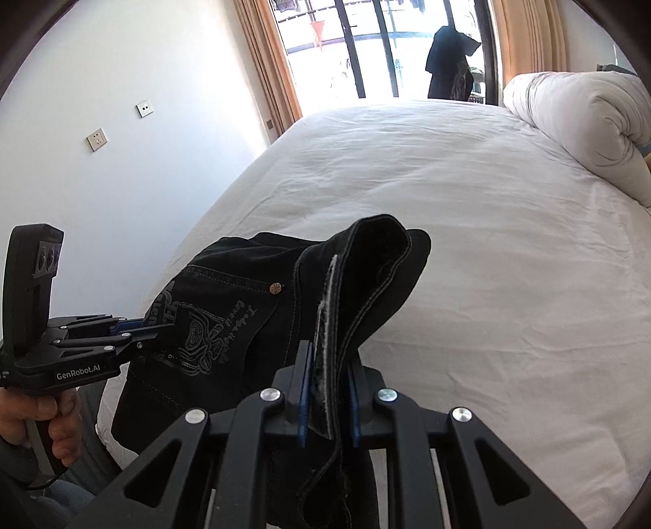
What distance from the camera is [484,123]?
555 millimetres

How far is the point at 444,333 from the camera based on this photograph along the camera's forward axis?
22.5 centimetres

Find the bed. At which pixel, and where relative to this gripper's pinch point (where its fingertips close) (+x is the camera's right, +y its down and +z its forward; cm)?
[488, 243], offset (21.4, -8.7, 15.0)

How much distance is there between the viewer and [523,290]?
0.748 feet

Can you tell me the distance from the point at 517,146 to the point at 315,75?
2.764 metres

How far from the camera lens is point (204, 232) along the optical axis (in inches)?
16.70

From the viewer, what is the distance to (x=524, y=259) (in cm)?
25.1

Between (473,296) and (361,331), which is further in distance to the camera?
(473,296)

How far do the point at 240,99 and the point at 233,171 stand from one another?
606 millimetres

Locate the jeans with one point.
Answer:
[243,293]

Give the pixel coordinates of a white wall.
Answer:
[101, 101]

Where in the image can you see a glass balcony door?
(366, 49)

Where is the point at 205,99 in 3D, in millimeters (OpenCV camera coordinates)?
(-754, -1133, 1102)

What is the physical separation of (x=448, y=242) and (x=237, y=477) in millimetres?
325

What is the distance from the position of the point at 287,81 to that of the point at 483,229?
2.157 metres

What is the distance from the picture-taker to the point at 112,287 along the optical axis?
2.562ft

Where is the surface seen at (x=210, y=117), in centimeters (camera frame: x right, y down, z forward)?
(-72.7, -102.8, 118.9)

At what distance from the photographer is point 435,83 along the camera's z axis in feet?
3.750

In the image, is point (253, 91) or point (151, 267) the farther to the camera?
point (253, 91)

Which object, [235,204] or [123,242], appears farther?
[123,242]

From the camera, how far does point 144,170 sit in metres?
0.859
